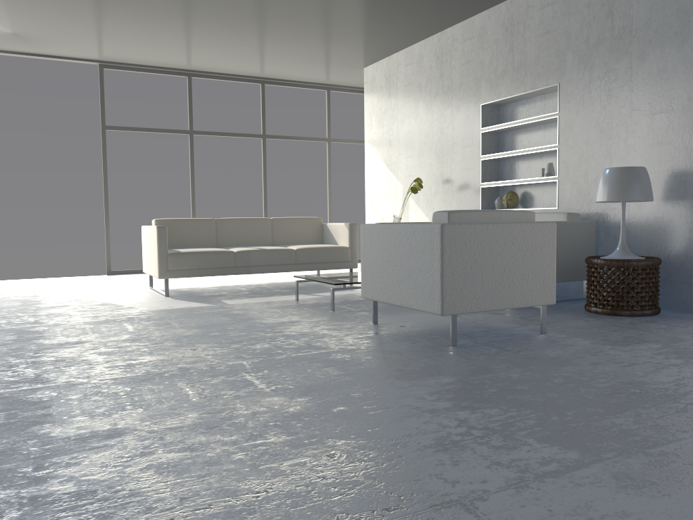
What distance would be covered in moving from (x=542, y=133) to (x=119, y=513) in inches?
188

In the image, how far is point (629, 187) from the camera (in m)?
3.70

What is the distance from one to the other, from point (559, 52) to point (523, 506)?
167 inches

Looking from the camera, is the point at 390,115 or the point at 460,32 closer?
the point at 460,32

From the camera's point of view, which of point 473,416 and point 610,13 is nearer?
point 473,416

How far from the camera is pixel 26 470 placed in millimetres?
1499

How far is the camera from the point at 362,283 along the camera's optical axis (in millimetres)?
3525

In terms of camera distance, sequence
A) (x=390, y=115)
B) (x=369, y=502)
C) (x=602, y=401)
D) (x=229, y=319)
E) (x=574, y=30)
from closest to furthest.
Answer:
(x=369, y=502)
(x=602, y=401)
(x=229, y=319)
(x=574, y=30)
(x=390, y=115)

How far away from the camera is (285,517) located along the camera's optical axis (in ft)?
4.09

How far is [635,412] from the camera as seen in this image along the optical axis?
1.89m

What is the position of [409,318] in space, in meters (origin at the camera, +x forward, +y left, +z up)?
(3.74, -0.39, -0.36)

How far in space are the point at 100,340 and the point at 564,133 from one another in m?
3.66

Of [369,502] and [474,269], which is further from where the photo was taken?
[474,269]

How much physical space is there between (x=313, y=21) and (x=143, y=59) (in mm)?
2391

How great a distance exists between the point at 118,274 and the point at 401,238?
16.7ft

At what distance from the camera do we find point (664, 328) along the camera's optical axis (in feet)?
10.9

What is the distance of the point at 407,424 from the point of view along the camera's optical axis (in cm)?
181

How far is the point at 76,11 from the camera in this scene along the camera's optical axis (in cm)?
534

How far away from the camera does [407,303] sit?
3.11 metres

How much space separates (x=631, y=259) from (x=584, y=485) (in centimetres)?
265

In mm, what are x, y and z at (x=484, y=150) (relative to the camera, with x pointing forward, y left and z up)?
(5585, -1282, 1017)

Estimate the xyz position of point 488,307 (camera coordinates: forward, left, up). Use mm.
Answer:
(2973, -706, -233)

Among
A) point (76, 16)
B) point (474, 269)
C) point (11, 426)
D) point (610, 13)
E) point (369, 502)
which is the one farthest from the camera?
point (76, 16)
